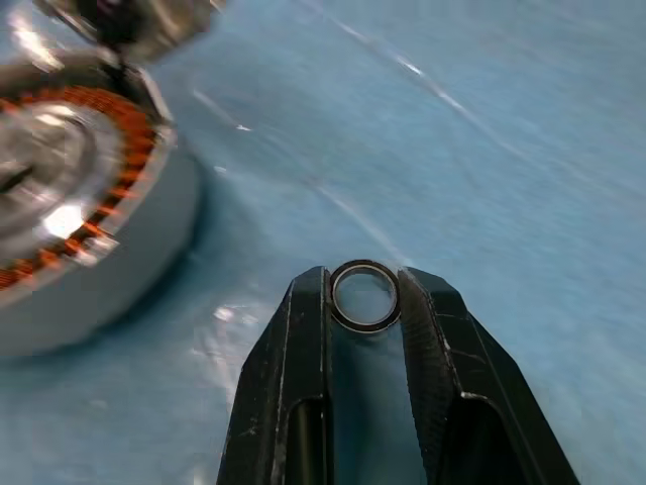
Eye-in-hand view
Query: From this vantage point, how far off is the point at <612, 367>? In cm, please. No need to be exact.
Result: Around 11 cm.
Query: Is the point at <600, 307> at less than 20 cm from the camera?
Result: Yes
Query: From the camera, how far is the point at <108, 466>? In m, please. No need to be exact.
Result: The depth is 0.10 m.
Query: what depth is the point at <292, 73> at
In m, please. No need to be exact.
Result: That's 0.18 m.
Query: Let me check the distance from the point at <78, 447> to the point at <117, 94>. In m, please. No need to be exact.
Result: The distance is about 0.10 m.
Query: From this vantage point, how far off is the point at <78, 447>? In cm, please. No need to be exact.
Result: Estimated at 10 cm.
